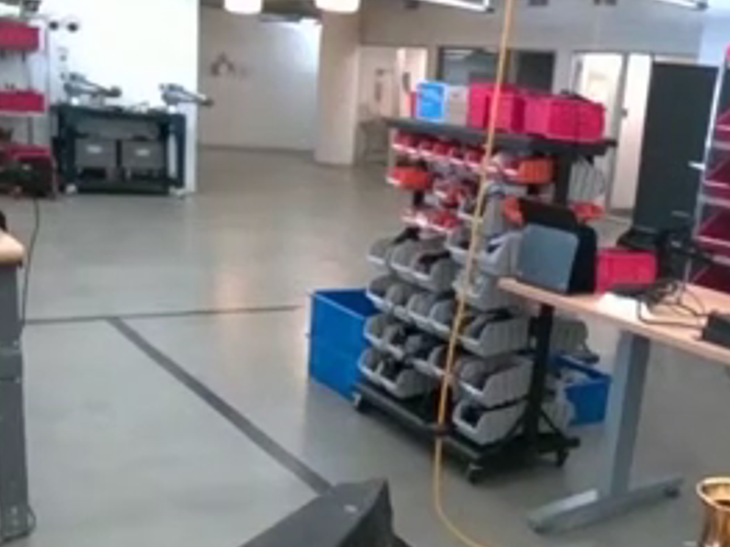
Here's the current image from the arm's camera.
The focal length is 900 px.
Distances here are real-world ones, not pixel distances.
Prompt: For the log: distance between pixel (181,528) and pixel (251,379)? Tell me briefly.
Response: Going straight from pixel (181,528) to pixel (251,379) covers 4.5ft.

Prompt: What's the z-distance of pixel (517,209) from the camera? Tell me briefly.
Response: The distance between the lens and pixel (517,209) is 9.8ft.

Prompt: what depth is pixel (190,106) at
Tell me briefly.
Response: From the lens, pixel (190,106) is about 20.9ft away.

